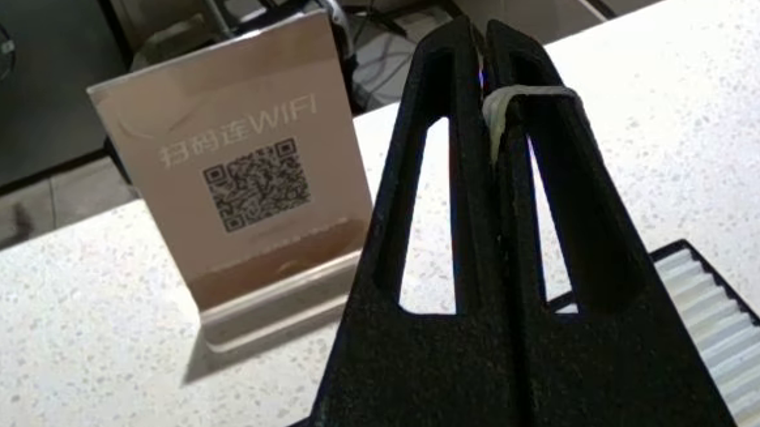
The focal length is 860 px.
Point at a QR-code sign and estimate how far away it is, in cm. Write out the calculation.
Position in the image: (256, 186)
Edge pixels: (214, 202), (302, 169)
Apparent size = √((302 - 214)² + (202 - 169)²) = 94 px
Physical size ≈ 4.4 cm
Depth = focal length · physical size / apparent size = 860 · 4.4 / 94 = 40.3 cm
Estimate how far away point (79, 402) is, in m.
0.418
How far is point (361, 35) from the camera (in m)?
1.614
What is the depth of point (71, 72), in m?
1.674
